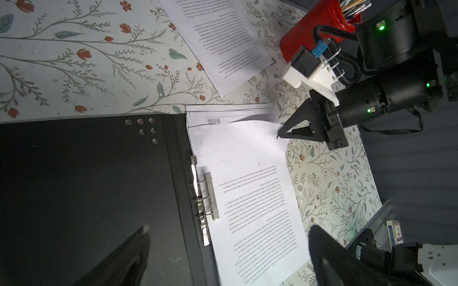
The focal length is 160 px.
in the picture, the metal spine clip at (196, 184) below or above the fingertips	above
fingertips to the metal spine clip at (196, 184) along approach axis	5.6 inches
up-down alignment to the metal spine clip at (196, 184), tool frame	down: 3.3 inches
